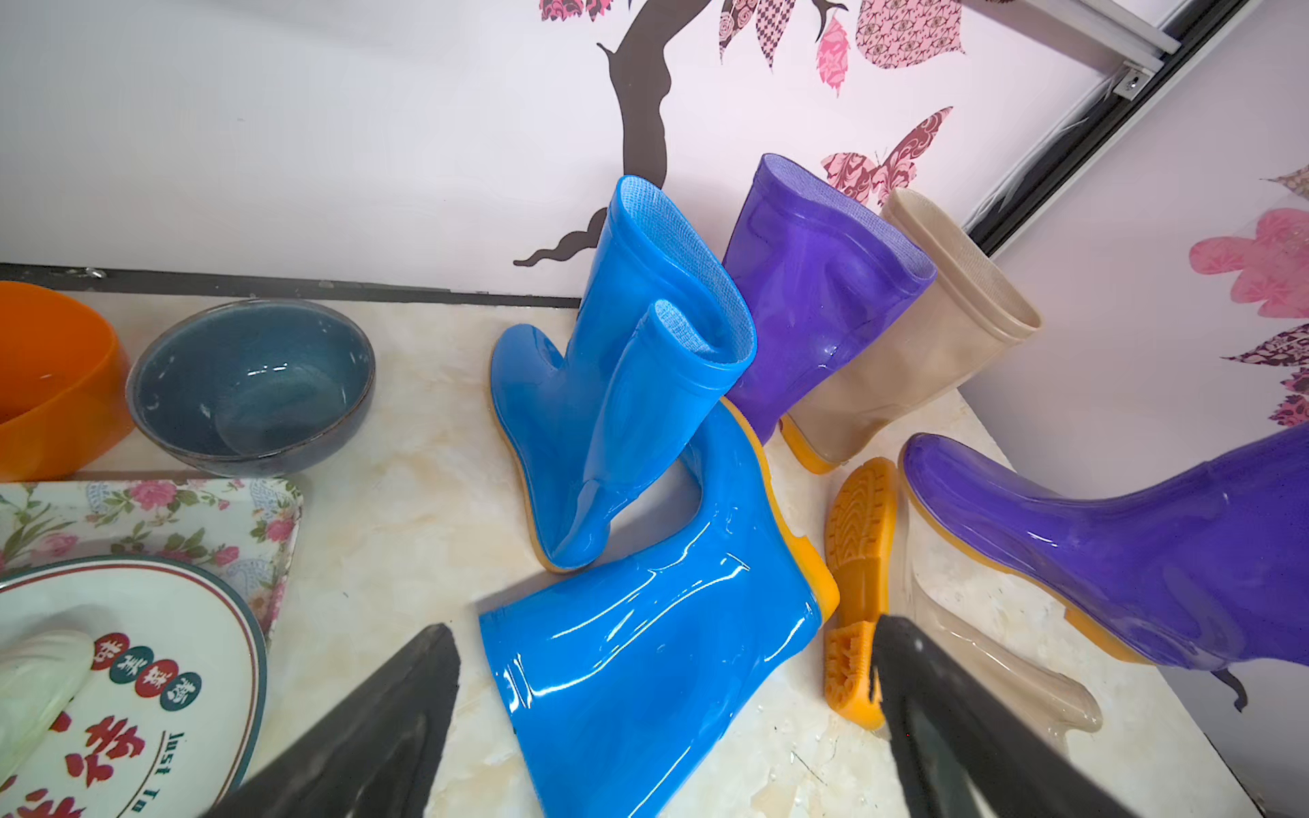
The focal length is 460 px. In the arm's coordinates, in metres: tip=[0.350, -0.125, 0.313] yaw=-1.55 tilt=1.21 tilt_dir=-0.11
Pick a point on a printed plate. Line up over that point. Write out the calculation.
Printed plate: at (142, 673)
Spot straight below the gripper: (521, 766)
Gap right in the picture ≈ -0.225 m
Gap up in the picture ≈ 0.037 m
Picture right, in the arm's axes = (cos(yaw), sin(yaw)) = (cos(-1.55), sin(-1.55)) = (0.021, -1.000)
Picture up, in the arm's axes = (-sin(yaw), cos(yaw)) = (1.000, 0.021)
Move = gap right × picture right + gap up × picture up = -0.225 × (0.021, -1.000) + 0.037 × (1.000, 0.021) = (0.032, 0.226) m
Goal = tip + move = (0.350, -0.125) + (0.032, 0.226) = (0.382, 0.101) m
Length of the move = √(0.032² + 0.226²) = 0.228 m
Lined up before moving (within 0.02 m)? 0.228 ≥ 0.02, so no
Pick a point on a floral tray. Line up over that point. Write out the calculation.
Floral tray: at (162, 509)
Spot straight below the gripper: (521, 766)
Gap right in the picture ≈ -0.270 m
Gap up in the picture ≈ 0.128 m
Picture right, in the arm's axes = (cos(yaw), sin(yaw)) = (cos(-1.55), sin(-1.55)) = (0.021, -1.000)
Picture up, in the arm's axes = (-sin(yaw), cos(yaw)) = (1.000, 0.021)
Move = gap right × picture right + gap up × picture up = -0.270 × (0.021, -1.000) + 0.128 × (1.000, 0.021) = (0.122, 0.273) m
Goal = tip + move = (0.350, -0.125) + (0.122, 0.273) = (0.472, 0.148) m
Length of the move = √(0.122² + 0.273²) = 0.299 m
Lined up before moving (within 0.02 m)? 0.299 ≥ 0.02, so no
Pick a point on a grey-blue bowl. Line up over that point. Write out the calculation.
Grey-blue bowl: at (247, 382)
Spot straight below the gripper: (521, 766)
Gap right in the picture ≈ -0.259 m
Gap up in the picture ≈ 0.222 m
Picture right, in the arm's axes = (cos(yaw), sin(yaw)) = (cos(-1.55), sin(-1.55)) = (0.021, -1.000)
Picture up, in the arm's axes = (-sin(yaw), cos(yaw)) = (1.000, 0.021)
Move = gap right × picture right + gap up × picture up = -0.259 × (0.021, -1.000) + 0.222 × (1.000, 0.021) = (0.217, 0.264) m
Goal = tip + move = (0.350, -0.125) + (0.217, 0.264) = (0.567, 0.139) m
Length of the move = √(0.217² + 0.264²) = 0.342 m
Lined up before moving (within 0.02 m)? 0.342 ≥ 0.02, so no
